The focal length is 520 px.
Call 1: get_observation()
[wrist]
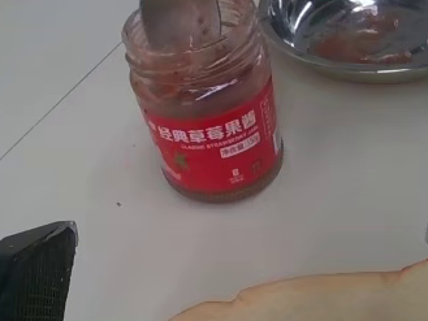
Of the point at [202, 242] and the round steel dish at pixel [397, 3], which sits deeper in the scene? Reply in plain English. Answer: Depth comparison of the point at [202, 242] and the round steel dish at pixel [397, 3]: the farther is the round steel dish at pixel [397, 3].
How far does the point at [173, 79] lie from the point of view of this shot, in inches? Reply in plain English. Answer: The distance between the lens and the point at [173, 79] is 7.3 inches.
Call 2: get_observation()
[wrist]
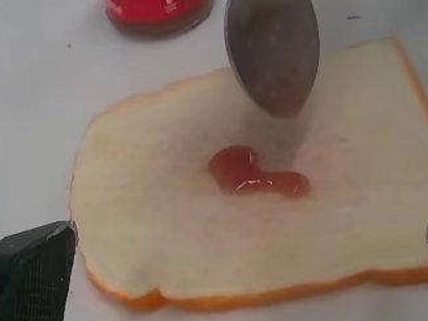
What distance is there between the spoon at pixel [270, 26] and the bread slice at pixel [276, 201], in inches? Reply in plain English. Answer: The estimated distance from the bread slice at pixel [276, 201] to the spoon at pixel [270, 26] is 2.2 inches.
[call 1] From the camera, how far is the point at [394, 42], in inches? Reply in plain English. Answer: Seen from the camera, the point at [394, 42] lies at a depth of 11.4 inches.
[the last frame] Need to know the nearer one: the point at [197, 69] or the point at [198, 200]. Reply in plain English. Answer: Of the two, the point at [197, 69] and the point at [198, 200], the one nearest the camera is the point at [198, 200].
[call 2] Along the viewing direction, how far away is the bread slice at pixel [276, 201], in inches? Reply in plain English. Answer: In camera coordinates, the bread slice at pixel [276, 201] has a depth of 6.5 inches.
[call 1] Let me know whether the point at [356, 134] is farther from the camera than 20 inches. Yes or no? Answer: no
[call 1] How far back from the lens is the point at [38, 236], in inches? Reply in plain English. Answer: The distance between the lens and the point at [38, 236] is 3.4 inches.
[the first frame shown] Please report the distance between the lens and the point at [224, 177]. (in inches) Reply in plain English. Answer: From the lens, the point at [224, 177] is about 8.5 inches away.
